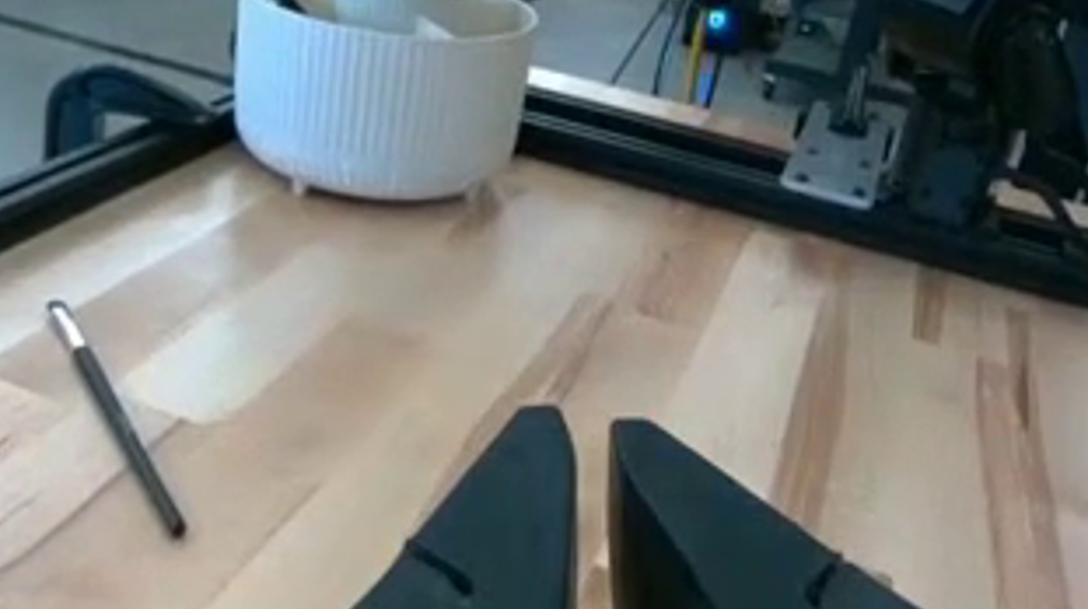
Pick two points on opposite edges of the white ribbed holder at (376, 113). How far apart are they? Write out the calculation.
Real size ≈ 13.9 cm
Edges: (236, 63), (519, 106)
Size in the image = √((519 − 236)² + (106 − 63)²) = 286 px
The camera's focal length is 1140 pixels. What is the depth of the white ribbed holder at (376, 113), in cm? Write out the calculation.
Depth = focal length × real size ÷ size in the image = 1140 × 13.9 ÷ 286 = 55.4 cm
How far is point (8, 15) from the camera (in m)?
3.47
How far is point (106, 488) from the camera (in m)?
0.34
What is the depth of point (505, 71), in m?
0.55
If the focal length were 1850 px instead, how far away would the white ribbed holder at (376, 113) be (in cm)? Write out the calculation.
Depth = focal length × real size ÷ size in the image = 1850 × 13.9 ÷ 286 = 89.9 cm
